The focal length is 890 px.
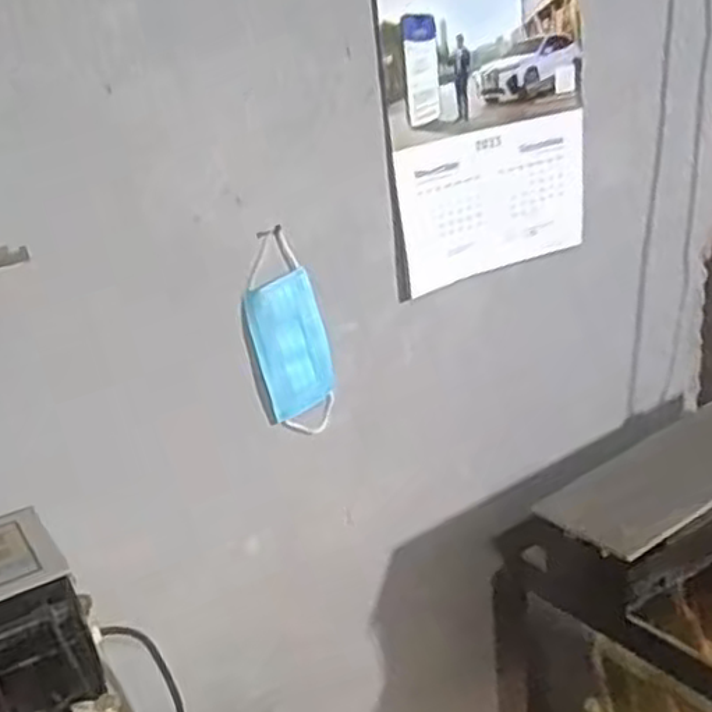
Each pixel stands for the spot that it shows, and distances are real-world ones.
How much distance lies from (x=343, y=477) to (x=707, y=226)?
76.4 centimetres

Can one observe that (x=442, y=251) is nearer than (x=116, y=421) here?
No

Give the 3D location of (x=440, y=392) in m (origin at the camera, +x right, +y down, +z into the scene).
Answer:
(0.119, 0.053, 1.267)

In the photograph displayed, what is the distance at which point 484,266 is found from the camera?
121.5cm

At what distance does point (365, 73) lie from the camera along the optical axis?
1059 millimetres

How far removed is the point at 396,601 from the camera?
6.285 ft

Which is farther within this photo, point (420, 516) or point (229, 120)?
point (420, 516)

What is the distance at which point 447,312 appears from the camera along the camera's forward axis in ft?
4.05

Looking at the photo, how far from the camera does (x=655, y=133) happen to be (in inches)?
54.46

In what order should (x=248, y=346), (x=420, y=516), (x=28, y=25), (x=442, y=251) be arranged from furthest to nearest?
(x=420, y=516) > (x=442, y=251) > (x=248, y=346) > (x=28, y=25)

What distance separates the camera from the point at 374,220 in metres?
1.12

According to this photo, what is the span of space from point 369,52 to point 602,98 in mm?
447

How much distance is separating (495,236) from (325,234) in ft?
0.89

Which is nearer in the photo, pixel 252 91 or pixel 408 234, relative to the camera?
pixel 252 91

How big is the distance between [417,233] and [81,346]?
45.2 centimetres

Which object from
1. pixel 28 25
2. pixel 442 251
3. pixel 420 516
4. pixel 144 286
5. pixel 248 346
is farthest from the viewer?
pixel 420 516

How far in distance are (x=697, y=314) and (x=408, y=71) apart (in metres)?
0.79

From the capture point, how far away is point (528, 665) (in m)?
1.31

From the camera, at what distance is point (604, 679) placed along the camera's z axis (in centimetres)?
117.9

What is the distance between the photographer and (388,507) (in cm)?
125.0

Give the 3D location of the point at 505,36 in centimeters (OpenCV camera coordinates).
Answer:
(18.2, -39.3, 113.9)

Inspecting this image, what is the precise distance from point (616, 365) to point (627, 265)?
0.549ft

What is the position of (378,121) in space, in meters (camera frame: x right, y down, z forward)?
(0.025, -0.278, 1.083)
